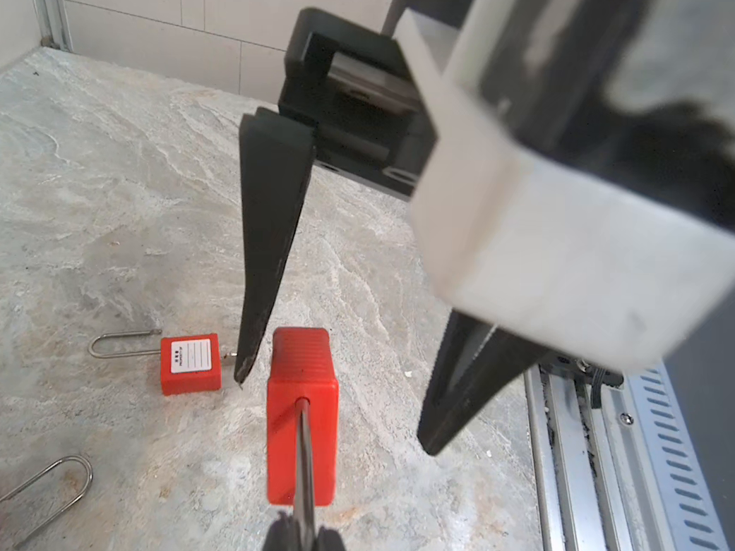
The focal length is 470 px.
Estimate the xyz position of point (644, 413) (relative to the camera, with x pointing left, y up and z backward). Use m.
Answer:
(-0.233, -0.111, -0.452)

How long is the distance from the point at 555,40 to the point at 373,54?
0.081 metres

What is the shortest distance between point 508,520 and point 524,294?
346 mm

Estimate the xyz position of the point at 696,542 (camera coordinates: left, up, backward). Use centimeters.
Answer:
(-23.0, -17.8, -38.2)

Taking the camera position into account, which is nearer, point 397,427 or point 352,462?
point 352,462

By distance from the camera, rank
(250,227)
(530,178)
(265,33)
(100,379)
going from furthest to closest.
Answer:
(265,33), (100,379), (250,227), (530,178)

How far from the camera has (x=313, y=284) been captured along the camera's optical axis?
0.465 metres

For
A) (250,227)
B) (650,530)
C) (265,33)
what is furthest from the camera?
(265,33)

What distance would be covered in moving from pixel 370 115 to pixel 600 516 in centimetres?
36.6

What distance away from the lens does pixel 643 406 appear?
456 mm

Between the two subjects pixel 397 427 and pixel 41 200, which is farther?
pixel 41 200

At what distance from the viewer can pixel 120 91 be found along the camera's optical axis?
0.625 meters

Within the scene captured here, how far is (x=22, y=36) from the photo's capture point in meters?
0.653

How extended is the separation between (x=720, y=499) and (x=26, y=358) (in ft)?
1.802

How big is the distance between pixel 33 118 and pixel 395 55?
2.009ft

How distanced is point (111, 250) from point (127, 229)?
0.032m

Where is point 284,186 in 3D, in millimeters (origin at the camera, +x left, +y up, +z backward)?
(23, 22, -126)

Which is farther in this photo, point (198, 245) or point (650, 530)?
point (198, 245)

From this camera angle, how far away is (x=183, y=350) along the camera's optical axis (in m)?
0.355

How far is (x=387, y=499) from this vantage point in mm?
343

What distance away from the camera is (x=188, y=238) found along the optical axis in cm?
46.7

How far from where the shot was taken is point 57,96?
0.586 m

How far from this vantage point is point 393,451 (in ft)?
1.214
